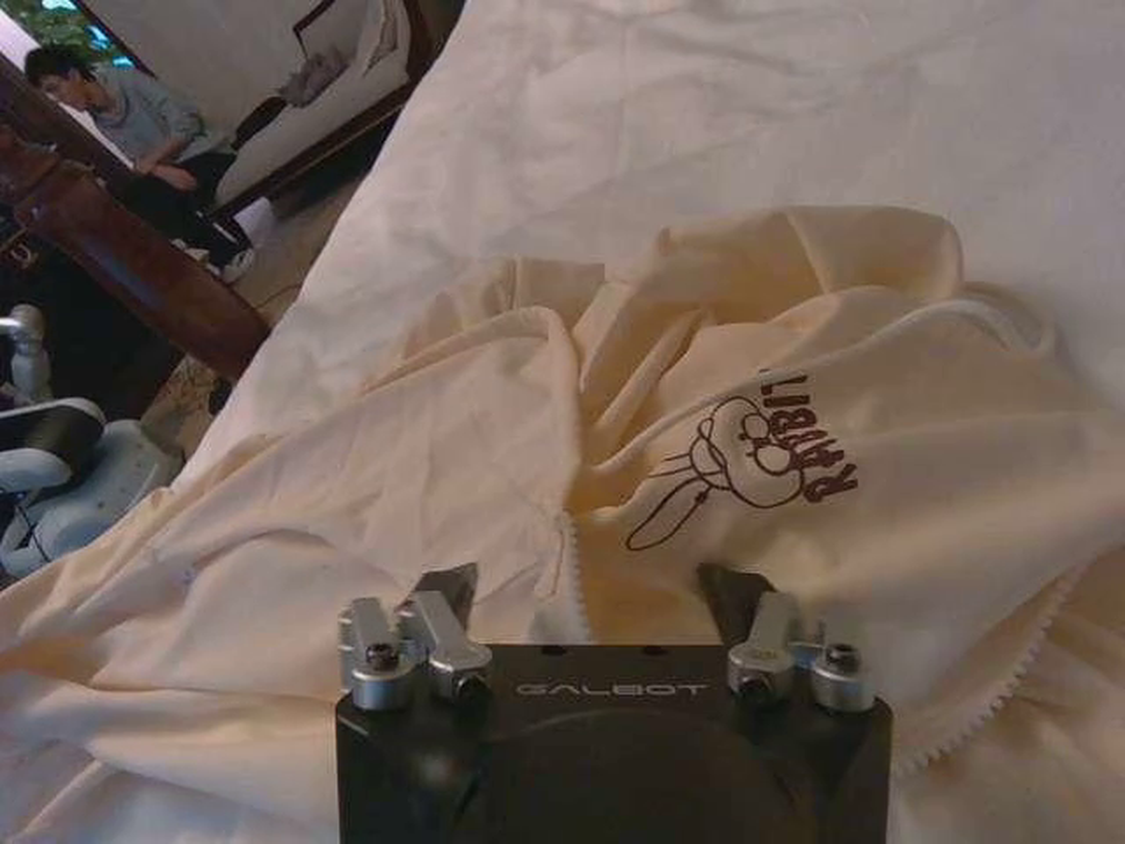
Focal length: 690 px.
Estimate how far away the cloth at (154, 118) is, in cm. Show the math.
True span ≈ 38.4 cm
Opposite edges: (128, 157), (173, 92)
Span in pixels = √((173 - 128)² + (157 - 92)²) = 79 px
Distance from the camera = focal length · true span / span in pixels = 690 · 38.4 / 79 = 335.4 cm
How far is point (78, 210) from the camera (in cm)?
72.7
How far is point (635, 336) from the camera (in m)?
0.278
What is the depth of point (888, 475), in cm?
19.9
